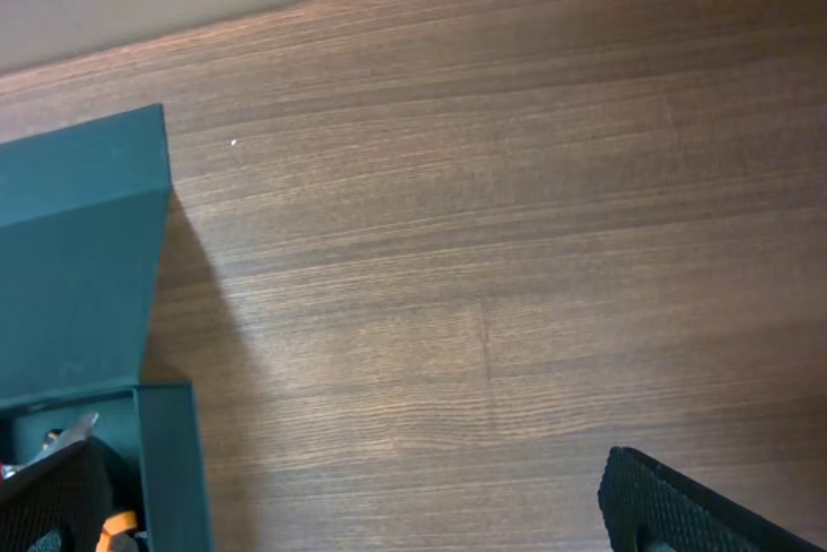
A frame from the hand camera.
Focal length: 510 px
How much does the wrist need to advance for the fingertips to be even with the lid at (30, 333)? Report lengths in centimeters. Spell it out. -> twenty-four centimetres
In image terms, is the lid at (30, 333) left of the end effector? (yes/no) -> yes
